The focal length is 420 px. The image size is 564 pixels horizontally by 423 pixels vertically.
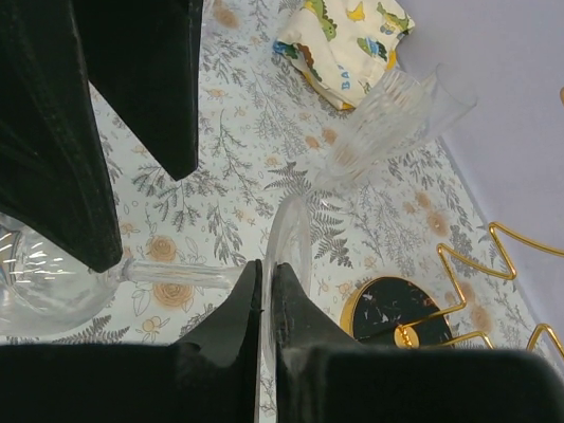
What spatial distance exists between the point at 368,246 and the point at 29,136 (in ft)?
1.572

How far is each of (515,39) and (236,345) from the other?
73.0 cm

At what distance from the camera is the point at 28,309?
0.164 m

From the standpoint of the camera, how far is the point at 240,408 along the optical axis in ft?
0.170

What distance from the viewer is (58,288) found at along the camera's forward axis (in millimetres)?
168

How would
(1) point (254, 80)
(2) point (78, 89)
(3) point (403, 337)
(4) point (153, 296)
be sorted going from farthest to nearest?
(1) point (254, 80)
(3) point (403, 337)
(4) point (153, 296)
(2) point (78, 89)

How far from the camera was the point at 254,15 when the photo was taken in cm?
65.7

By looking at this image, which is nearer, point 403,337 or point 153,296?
point 153,296

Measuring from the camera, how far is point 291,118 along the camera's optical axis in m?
0.585

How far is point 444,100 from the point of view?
0.388 m

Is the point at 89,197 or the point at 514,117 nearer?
the point at 89,197

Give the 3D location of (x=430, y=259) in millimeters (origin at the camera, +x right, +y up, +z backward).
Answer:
(207, -67, -582)

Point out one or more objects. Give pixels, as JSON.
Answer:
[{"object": "clear ribbed tumbler", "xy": [385, 124]}]

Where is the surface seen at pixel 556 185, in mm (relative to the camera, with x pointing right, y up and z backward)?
(404, 38, -615)

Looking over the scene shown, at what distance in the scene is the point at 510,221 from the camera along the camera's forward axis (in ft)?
2.222

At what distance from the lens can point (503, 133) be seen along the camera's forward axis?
2.202 ft

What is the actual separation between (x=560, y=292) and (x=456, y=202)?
7.89 inches

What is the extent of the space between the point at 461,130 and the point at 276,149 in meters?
0.377
